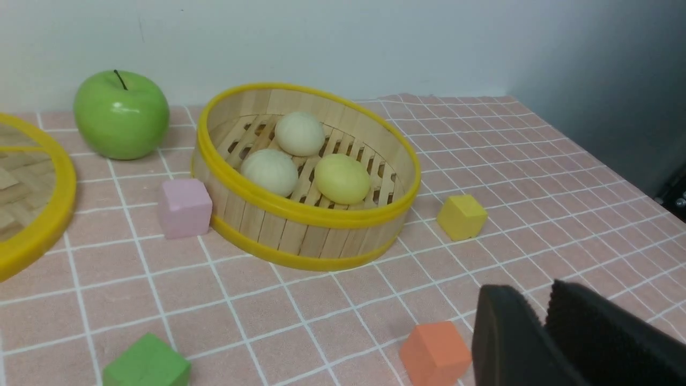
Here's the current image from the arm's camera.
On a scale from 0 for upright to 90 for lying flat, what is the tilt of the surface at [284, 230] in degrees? about 2°
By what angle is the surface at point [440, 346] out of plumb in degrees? about 89°
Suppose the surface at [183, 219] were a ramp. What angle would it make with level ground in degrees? about 89°
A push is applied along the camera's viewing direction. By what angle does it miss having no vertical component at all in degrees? about 35°
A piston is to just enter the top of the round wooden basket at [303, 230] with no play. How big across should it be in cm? about 21.4 cm
